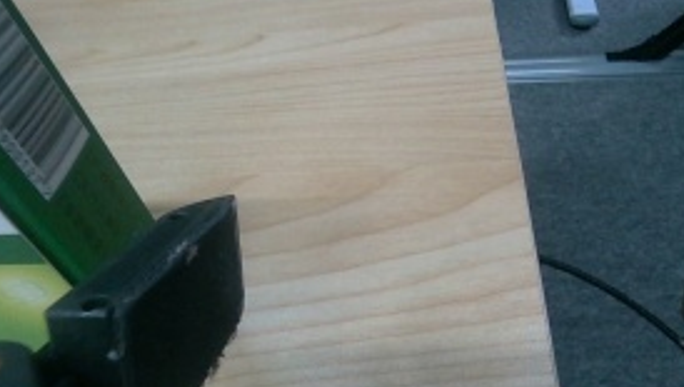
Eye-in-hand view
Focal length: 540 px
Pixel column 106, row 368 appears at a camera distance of 2.5 in.
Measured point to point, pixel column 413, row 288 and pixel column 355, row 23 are 6.1 in apart.
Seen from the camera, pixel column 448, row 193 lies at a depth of 6.7 in.
